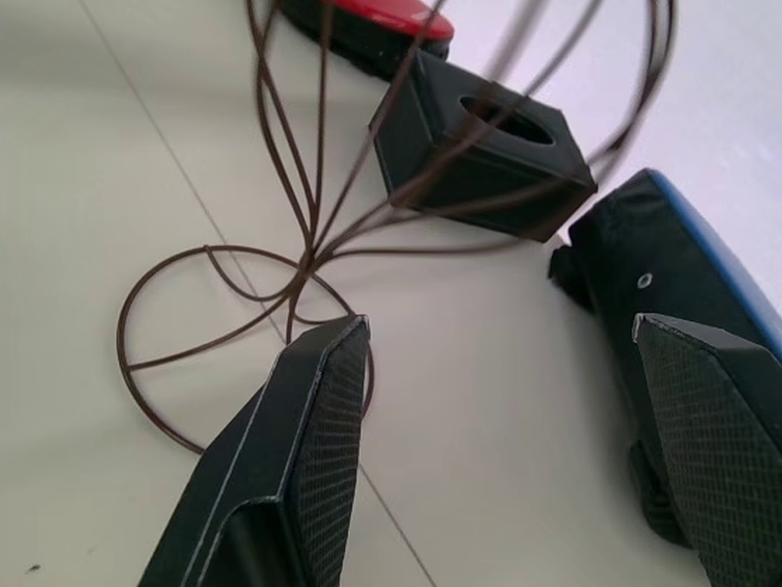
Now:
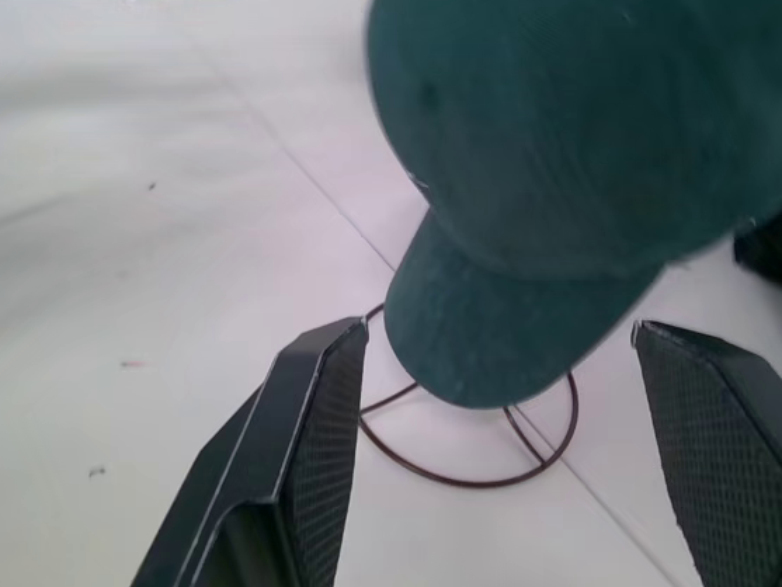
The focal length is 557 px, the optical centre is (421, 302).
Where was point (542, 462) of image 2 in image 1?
hidden
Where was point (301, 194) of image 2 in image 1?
[122, 113]
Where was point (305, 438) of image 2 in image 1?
on the gripper
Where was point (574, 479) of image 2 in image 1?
hidden
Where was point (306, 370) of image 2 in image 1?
on the gripper
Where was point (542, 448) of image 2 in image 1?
hidden
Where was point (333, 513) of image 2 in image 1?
on the gripper
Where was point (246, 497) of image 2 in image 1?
on the gripper
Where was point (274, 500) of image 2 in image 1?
on the gripper
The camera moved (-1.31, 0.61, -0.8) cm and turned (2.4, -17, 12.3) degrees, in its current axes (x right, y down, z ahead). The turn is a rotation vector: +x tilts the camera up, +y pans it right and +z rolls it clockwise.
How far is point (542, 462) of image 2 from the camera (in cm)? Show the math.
Match in image 1: hidden, so can't triangulate
Depth ≈ 32.6 cm
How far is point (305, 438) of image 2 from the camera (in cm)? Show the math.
Match in image 1: it moves with the camera, so can't triangulate
Depth ≈ 6.6 cm
